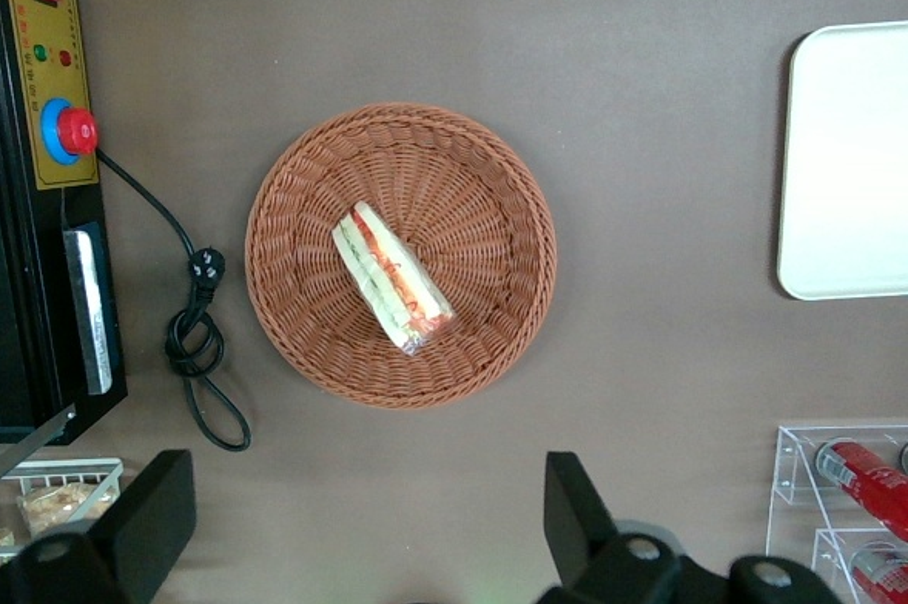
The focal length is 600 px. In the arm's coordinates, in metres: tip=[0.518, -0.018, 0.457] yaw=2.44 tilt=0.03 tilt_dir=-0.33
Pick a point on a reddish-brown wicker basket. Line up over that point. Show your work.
Reddish-brown wicker basket: at (437, 174)
Going straight down, the gripper lands at: (418, 242)
Offset right in the image ≈ 0.019 m
Offset up in the image ≈ 0.066 m
Image right, in the arm's axes = (cos(yaw), sin(yaw)) = (cos(2.44), sin(2.44)) = (-0.764, 0.645)
Image up, in the arm's axes = (-sin(yaw), cos(yaw)) = (-0.645, -0.764)
Move = offset right * image right + offset up * image up = 0.019 * (-0.764, 0.645) + 0.066 * (-0.645, -0.764) = (-0.057, -0.038) m
Target = tip + move = (0.518, -0.018) + (-0.057, -0.038) = (0.461, -0.056) m
Distance to move = sqrt((-0.057)^2 + (-0.038)^2) = 0.069 m
Lined up already (within 0.02 m)? 0.069 >= 0.02, so no
